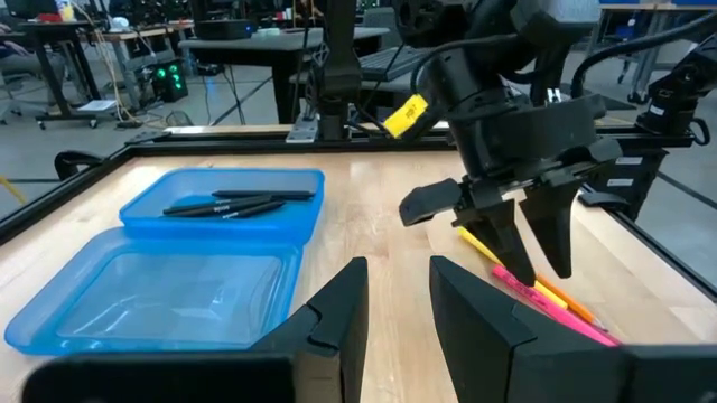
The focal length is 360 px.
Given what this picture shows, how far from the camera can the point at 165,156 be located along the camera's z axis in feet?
2.079

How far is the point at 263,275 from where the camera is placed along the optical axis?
0.348 meters

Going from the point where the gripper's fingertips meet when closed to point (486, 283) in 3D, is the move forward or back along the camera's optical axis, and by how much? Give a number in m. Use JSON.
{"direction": "back", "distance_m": 0.025}

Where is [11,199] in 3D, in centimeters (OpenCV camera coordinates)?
(-219.6, -3.7, 225.7)

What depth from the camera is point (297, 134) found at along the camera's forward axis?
660mm

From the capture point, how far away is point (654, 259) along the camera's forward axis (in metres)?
0.355

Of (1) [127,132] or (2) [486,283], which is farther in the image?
(1) [127,132]

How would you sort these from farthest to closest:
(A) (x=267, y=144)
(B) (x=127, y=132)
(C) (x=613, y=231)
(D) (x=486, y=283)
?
(B) (x=127, y=132) > (A) (x=267, y=144) > (C) (x=613, y=231) > (D) (x=486, y=283)

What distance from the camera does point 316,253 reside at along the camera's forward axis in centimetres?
38.1

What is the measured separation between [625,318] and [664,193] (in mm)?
2515

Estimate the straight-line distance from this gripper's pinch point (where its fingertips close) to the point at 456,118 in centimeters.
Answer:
20.1

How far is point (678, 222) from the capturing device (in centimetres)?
191.2

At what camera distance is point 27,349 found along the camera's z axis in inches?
10.68

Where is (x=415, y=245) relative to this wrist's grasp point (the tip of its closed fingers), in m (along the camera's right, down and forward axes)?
(0.047, 0.024, 0.280)

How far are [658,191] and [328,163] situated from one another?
2484 millimetres

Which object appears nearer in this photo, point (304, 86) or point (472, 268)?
point (472, 268)

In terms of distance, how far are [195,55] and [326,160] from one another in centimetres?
76.3

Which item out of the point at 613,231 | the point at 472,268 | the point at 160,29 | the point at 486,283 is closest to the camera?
the point at 486,283

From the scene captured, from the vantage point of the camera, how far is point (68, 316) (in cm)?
30.8

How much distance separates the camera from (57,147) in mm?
3015

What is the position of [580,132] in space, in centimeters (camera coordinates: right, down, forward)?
(13.8, -4.6, 22.6)

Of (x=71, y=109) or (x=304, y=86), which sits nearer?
(x=304, y=86)

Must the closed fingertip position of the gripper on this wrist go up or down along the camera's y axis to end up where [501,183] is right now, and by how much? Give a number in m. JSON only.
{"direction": "up", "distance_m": 0.036}

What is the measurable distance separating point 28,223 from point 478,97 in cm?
53.1

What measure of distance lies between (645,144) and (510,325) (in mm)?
717

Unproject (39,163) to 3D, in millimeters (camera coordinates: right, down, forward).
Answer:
(-2431, -316, 2713)

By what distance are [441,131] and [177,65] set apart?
4.367 meters
